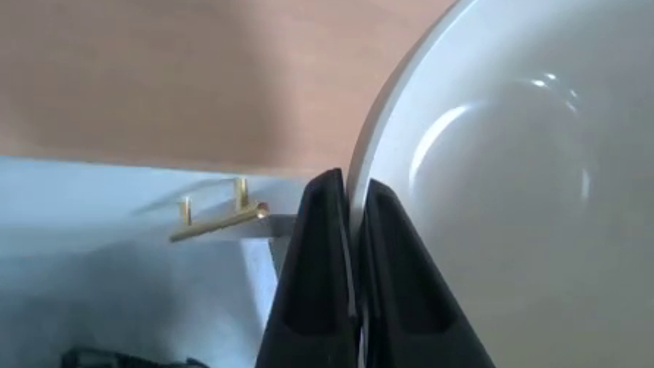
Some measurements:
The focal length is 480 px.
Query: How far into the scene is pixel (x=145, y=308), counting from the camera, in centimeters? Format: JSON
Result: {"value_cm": 90.0}
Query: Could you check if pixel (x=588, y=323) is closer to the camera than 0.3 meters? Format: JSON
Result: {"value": true}
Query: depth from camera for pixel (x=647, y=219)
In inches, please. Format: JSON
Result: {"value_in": 7.3}
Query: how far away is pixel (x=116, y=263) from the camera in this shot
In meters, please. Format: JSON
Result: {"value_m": 0.875}
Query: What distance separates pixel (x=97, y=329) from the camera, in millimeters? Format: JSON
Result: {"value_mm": 835}
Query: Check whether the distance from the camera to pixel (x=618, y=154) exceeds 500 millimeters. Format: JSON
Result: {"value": false}
